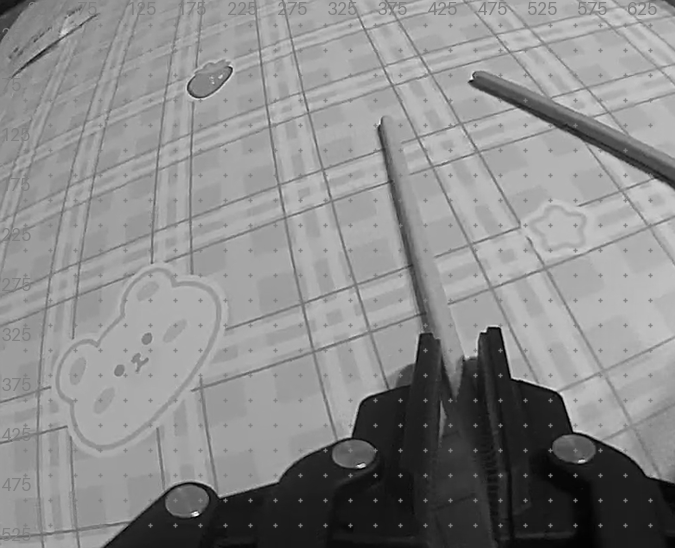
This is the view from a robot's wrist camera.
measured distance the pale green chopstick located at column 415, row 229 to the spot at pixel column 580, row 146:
63 millimetres.
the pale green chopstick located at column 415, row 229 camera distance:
156 millimetres.
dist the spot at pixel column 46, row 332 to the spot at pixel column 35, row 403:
28 millimetres.
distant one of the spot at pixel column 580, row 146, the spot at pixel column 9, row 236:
The spot at pixel column 9, row 236.
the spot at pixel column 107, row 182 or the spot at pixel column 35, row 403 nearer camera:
The spot at pixel column 35, row 403.
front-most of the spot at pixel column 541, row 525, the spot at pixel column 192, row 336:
The spot at pixel column 541, row 525.
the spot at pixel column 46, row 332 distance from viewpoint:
176 millimetres.
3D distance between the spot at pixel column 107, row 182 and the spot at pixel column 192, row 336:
98 millimetres.
